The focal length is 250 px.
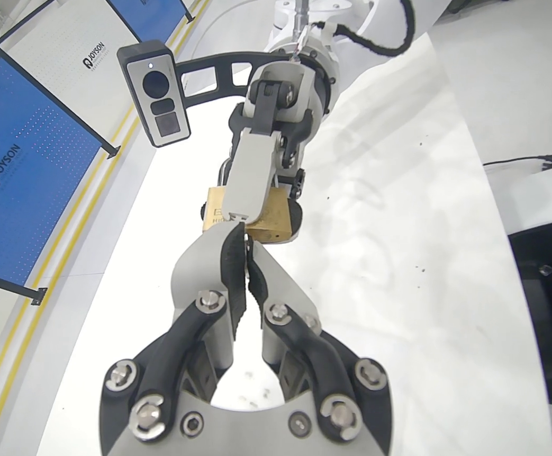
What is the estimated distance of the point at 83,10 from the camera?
2174 mm

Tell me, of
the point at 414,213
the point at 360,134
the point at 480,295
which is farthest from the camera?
the point at 360,134

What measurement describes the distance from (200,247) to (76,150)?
8.670 feet

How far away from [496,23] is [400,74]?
163.4 cm

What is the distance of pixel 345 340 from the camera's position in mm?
243

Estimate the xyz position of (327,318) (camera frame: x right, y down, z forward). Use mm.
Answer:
(53, 93, 260)

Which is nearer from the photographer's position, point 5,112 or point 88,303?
point 88,303

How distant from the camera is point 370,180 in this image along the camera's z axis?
33.3 centimetres

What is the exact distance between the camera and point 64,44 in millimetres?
1997

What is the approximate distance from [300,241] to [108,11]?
352.4cm

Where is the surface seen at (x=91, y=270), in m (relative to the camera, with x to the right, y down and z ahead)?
(-1.229, 0.281, 1.551)

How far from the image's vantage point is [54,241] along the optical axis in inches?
70.58

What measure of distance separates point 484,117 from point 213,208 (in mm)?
1402

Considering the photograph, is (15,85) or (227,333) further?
(15,85)

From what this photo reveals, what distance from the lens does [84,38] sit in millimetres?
2177

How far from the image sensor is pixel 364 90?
42.5 centimetres

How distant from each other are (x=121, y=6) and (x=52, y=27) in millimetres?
1005

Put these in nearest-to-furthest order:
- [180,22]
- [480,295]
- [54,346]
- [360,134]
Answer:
[480,295] → [360,134] → [54,346] → [180,22]

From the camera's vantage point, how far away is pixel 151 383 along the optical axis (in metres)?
0.058

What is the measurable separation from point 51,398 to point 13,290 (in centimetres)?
84.0

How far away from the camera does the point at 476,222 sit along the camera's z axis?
0.259 meters

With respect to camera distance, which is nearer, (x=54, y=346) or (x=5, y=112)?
(x=54, y=346)

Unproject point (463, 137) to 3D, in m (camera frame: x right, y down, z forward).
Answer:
(0.222, -0.106, 0.313)
